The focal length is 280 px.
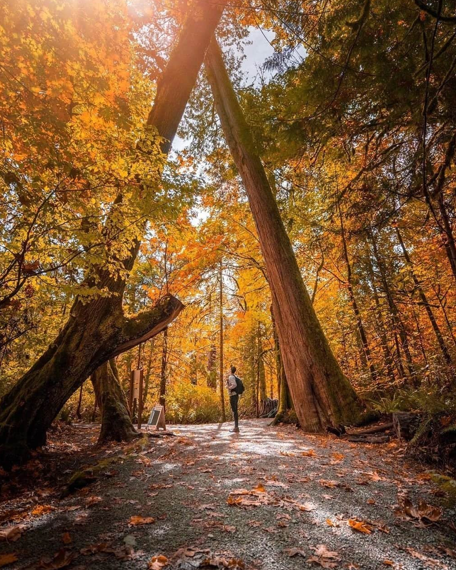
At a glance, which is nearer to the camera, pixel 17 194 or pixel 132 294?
pixel 17 194

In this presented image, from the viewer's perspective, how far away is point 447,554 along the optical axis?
175 centimetres

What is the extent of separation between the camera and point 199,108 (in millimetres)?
11031

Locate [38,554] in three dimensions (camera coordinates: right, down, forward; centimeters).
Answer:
(-121, 172, 180)

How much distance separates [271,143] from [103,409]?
20.2 ft

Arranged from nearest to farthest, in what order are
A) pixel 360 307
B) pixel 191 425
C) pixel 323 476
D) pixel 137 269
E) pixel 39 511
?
pixel 39 511
pixel 323 476
pixel 360 307
pixel 137 269
pixel 191 425

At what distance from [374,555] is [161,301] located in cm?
521

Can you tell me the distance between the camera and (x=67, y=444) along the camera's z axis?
6122 millimetres

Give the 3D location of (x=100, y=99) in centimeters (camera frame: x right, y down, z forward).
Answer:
(-159, -230, 342)

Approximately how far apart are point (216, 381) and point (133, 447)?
15.7 metres

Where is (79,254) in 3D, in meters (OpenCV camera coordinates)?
(-1.86, -0.38, 3.48)

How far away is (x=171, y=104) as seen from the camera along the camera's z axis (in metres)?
6.04

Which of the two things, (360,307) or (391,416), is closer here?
(391,416)

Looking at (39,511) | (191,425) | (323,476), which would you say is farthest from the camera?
(191,425)

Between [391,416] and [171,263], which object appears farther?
[171,263]

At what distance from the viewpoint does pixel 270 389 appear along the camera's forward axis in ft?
90.0

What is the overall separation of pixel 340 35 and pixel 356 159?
101 inches

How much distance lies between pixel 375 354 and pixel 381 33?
285 inches

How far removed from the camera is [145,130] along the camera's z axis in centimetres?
429

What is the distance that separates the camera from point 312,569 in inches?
63.1

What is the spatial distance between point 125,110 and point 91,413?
14.8 meters

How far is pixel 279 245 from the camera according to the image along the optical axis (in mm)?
6838

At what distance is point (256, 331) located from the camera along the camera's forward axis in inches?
667
